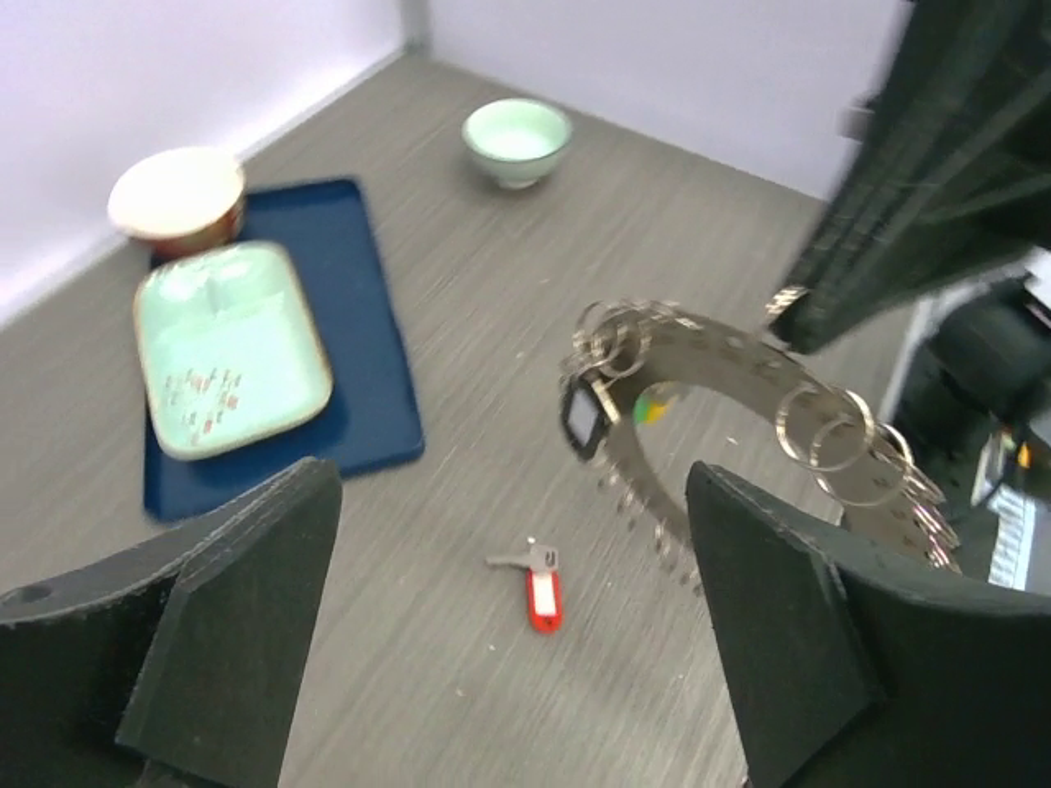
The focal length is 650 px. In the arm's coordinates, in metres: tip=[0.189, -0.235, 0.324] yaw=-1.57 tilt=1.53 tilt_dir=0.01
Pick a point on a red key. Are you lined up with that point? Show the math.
Red key: pixel (542, 586)
Where the gripper would land if it went straight down: (511, 729)
Offset right in the picture: about 0.021 m
Offset up in the picture: about 0.088 m
Picture right, in the arm's axes = (cos(yaw), sin(yaw)) = (cos(-1.57), sin(-1.57)) = (0.001, -1.000)
Picture up, in the arm's axes = (-sin(yaw), cos(yaw)) = (1.000, 0.001)
Move = offset right * picture right + offset up * picture up = 0.021 * (0.001, -1.000) + 0.088 * (1.000, 0.001) = (0.088, -0.021) m
Target = tip + move = (0.189, -0.235) + (0.088, -0.021) = (0.277, -0.256) m
Length of the move = sqrt(0.088^2 + (-0.021)^2) = 0.090 m
Lined up (within 0.02 m)? 0.090 >= 0.02, so no
